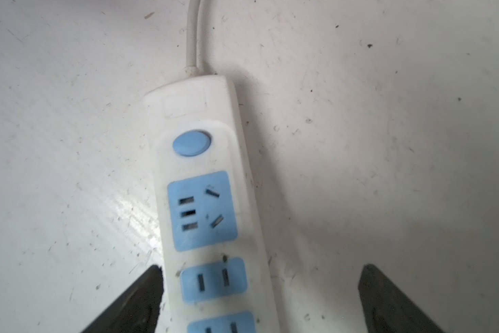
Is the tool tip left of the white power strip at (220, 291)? No
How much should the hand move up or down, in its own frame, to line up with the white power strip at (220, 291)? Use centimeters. Move 2.9 centimeters down.
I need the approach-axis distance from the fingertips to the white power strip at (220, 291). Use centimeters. Something like 1.2 centimeters.
